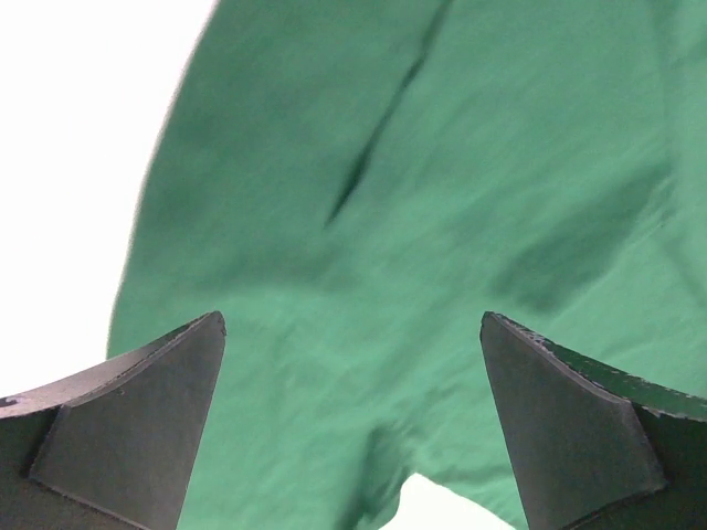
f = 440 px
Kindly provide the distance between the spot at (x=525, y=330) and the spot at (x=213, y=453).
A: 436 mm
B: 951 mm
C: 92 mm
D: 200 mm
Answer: D
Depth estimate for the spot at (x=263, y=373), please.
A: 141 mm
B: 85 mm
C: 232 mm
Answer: C
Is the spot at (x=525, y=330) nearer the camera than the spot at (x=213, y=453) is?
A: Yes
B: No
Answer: A
